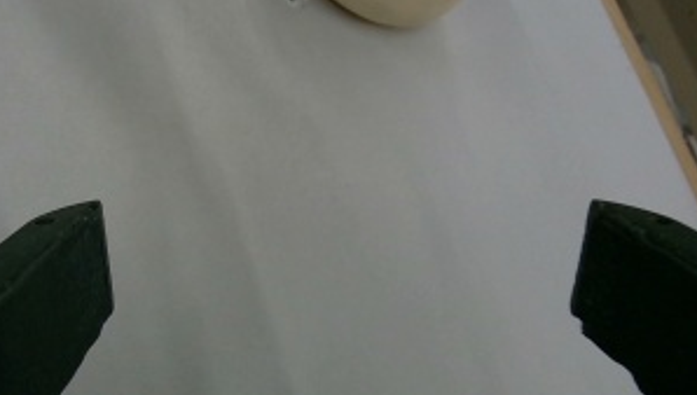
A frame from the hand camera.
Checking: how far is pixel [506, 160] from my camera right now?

About 10.1in from the camera.

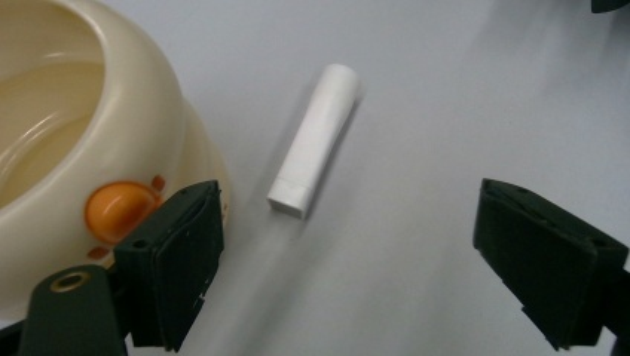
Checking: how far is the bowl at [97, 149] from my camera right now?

About 3.1in from the camera.

